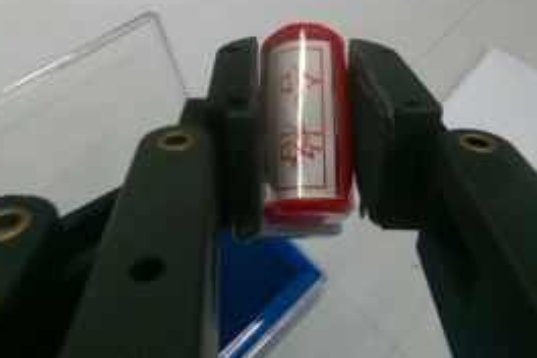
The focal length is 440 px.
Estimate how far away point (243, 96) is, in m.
0.088
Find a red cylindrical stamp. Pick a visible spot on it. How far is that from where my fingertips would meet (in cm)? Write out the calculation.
Where the fingertips would meet: at (292, 98), depth ≈ 10.8 cm
Red cylindrical stamp: at (304, 70), depth ≈ 10.0 cm
Forward = object depth − fingertip depth = 10.0 − 10.8 = -0.8 cm
Right of the fingertips ≈ 0.2 cm
Down from the fingertips ≈ -0.6 cm
Total distance = √(forward² + right² + down²) = √((-0.8)² + 0.2² + (-0.6)²) = 1.0 cm
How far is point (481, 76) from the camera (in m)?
0.295
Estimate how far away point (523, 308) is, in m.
0.052
